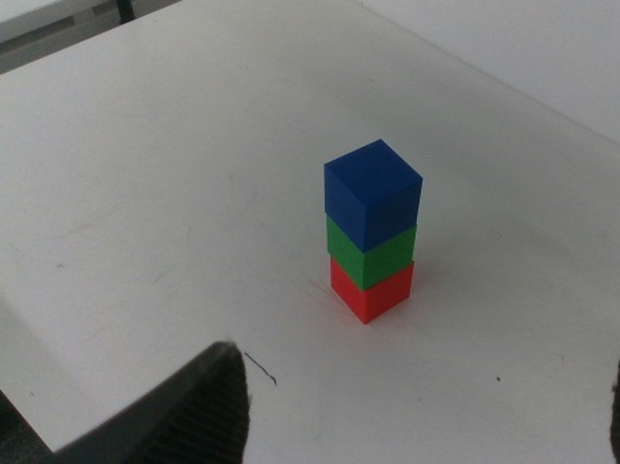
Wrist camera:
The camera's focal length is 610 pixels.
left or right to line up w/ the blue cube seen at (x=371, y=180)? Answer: left
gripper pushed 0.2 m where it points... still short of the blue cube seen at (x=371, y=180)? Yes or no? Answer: yes
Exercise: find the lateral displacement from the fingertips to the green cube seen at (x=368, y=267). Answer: 0.03 m left
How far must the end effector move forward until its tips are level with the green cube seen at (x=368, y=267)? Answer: 0.32 m
